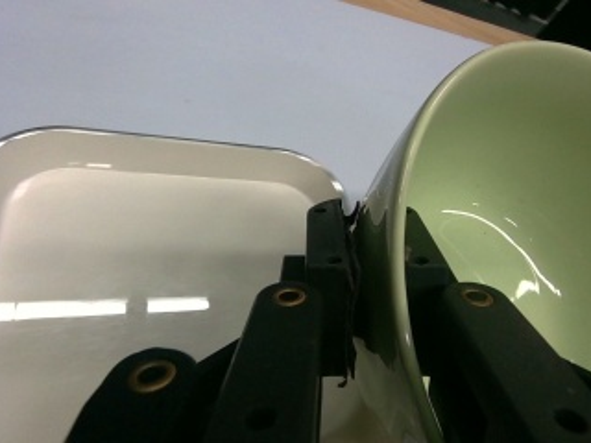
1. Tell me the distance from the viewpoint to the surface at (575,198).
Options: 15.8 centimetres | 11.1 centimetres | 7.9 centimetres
15.8 centimetres
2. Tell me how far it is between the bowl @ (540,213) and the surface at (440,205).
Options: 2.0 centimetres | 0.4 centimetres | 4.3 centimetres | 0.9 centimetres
4.3 centimetres
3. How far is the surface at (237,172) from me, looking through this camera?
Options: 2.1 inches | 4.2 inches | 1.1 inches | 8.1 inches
8.1 inches
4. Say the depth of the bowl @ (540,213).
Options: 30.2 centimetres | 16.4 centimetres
16.4 centimetres
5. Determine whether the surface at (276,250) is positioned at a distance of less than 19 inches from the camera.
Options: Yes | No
Yes
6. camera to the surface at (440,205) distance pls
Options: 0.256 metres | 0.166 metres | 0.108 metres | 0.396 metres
0.166 metres
